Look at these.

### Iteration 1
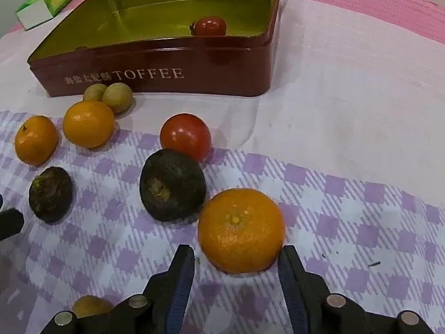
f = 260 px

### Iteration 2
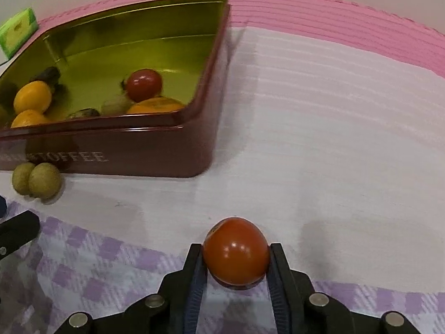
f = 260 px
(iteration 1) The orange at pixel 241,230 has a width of 42 millimetres.
